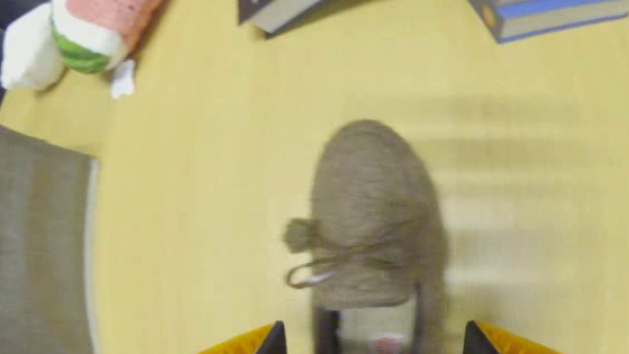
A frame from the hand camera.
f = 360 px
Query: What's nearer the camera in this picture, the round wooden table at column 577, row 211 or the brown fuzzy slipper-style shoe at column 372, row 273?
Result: The brown fuzzy slipper-style shoe.
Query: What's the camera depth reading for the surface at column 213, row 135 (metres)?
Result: 0.332 meters.
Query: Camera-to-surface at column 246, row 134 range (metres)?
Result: 0.321 meters.
